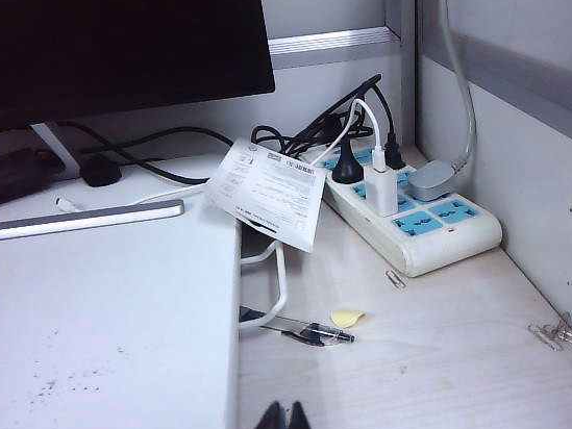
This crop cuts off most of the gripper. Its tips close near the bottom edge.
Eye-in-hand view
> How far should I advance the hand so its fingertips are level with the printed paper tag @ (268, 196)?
0.340m
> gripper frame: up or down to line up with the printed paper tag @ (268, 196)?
Down
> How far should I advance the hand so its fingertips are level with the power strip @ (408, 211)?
0.337m
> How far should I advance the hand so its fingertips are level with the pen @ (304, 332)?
0.210m
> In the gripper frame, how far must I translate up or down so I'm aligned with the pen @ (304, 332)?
Down: 0.184m
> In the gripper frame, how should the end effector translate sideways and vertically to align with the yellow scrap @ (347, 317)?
Right: 0.018m; down: 0.183m
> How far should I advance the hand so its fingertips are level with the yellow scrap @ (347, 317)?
0.227m
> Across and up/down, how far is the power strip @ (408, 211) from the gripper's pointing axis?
Right: 0.077m; down: 0.146m
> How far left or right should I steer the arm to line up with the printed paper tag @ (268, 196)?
Left: 0.059m
